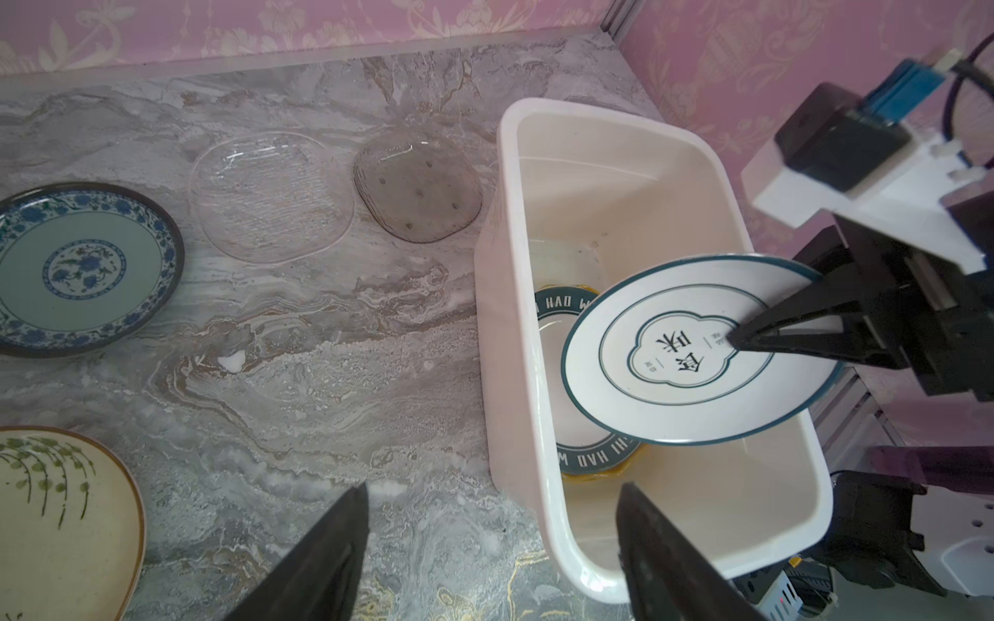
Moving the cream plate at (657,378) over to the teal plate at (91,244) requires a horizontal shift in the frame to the left.
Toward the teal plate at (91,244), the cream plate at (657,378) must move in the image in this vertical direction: up.
